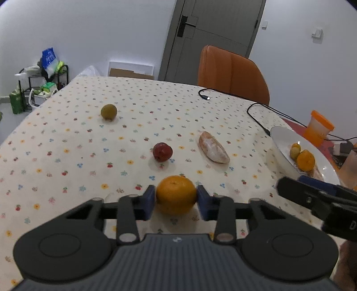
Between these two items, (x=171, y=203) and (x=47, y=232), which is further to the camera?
(x=171, y=203)

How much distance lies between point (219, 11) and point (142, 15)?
747 mm

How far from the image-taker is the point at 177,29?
128.3 cm

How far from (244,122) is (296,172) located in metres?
0.208

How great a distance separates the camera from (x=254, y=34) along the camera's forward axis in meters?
1.324

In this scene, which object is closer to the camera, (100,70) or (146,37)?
(146,37)

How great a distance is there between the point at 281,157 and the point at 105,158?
267 mm

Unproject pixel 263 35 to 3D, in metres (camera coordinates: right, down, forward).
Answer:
(0.872, -1.156, 1.220)

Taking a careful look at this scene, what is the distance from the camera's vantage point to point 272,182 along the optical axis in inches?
9.07

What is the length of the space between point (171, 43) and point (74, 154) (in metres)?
1.577

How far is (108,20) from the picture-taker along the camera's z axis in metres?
1.124

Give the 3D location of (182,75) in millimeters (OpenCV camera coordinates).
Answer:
(52, -765, 1590)

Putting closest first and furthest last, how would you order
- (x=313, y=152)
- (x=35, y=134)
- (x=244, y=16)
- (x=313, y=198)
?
(x=313, y=198) → (x=35, y=134) → (x=313, y=152) → (x=244, y=16)

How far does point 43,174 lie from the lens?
0.147 meters

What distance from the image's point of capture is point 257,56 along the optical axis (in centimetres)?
135.5

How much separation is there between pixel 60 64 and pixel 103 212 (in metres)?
1.807

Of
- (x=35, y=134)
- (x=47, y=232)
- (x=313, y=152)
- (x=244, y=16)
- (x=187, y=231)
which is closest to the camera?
(x=47, y=232)

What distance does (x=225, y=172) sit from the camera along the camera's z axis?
226 millimetres

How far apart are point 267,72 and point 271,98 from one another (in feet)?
0.891

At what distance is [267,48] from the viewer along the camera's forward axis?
3.941 feet

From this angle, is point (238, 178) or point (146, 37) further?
point (146, 37)

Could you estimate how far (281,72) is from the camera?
107.3 cm

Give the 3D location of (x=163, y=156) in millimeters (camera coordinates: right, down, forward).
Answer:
(-17, 9, 205)
